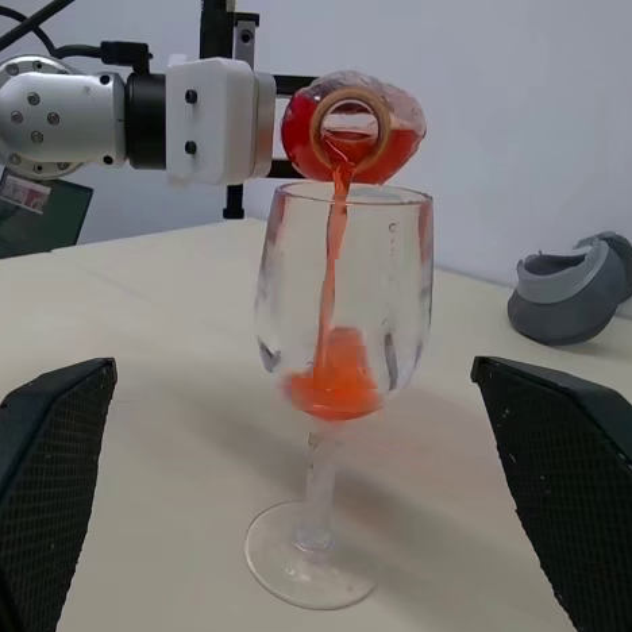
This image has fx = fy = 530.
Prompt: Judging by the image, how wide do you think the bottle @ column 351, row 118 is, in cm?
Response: About 3.7 cm across.

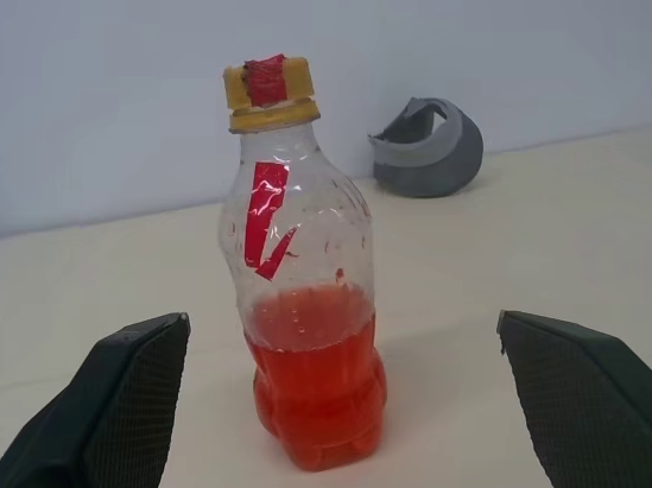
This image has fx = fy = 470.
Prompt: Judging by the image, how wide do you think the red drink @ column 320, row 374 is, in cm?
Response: About 5.9 cm across.

